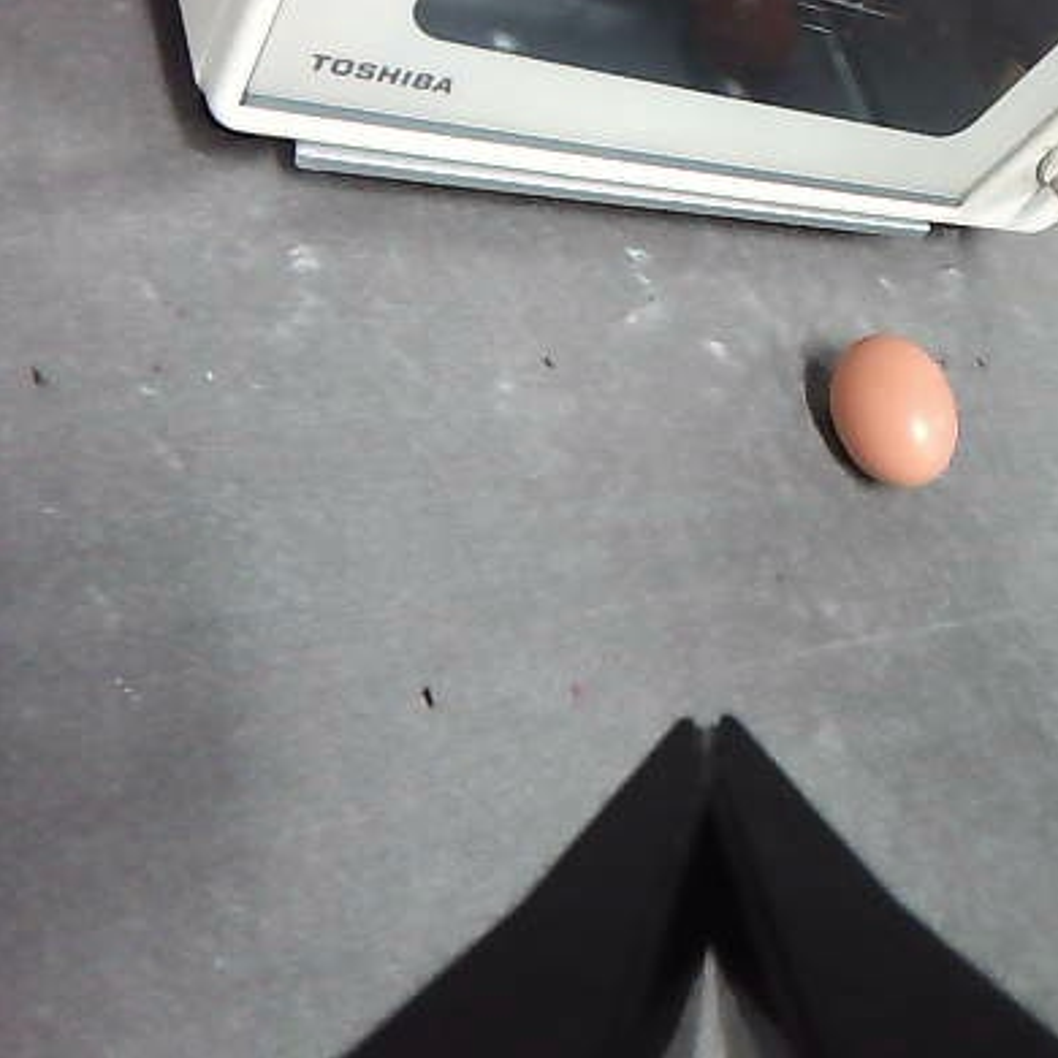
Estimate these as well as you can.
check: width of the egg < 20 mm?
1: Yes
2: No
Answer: 2
